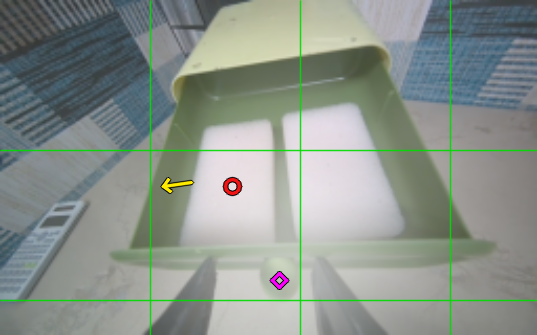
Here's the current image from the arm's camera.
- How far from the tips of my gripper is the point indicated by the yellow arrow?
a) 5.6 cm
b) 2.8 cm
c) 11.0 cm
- c
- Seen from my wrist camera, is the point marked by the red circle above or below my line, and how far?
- 0.1 cm up
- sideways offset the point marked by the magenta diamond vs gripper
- 0.7 cm right
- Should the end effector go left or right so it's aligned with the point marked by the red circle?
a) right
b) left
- b
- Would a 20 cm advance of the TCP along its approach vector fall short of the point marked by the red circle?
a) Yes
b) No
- b
